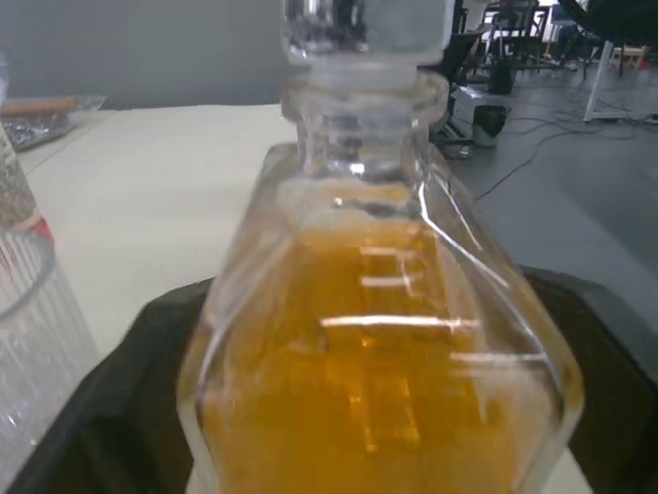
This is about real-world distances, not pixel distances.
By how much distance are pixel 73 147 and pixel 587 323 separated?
56.3 centimetres

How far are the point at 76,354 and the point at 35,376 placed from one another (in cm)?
1.5

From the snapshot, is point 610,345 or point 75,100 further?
point 75,100

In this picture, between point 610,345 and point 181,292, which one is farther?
point 181,292

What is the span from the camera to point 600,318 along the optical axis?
65 millimetres

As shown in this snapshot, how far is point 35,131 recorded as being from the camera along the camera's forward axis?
1.591 feet

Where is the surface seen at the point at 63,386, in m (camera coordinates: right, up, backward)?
(-0.070, -0.037, -0.107)

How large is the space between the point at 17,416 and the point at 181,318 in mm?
60

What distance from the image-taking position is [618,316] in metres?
0.066

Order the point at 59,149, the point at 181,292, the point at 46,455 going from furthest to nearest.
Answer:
the point at 59,149
the point at 181,292
the point at 46,455

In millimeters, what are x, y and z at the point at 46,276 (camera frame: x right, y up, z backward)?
(-70, -8, -101)

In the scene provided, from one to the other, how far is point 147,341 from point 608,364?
0.074 meters

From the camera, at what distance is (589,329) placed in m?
0.067

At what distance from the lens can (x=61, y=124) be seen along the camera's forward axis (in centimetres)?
51.9

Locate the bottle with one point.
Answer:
[380, 340]

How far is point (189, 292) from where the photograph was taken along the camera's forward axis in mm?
83

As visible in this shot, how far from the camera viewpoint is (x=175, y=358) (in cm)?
6.6

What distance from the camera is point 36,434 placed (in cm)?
10.1
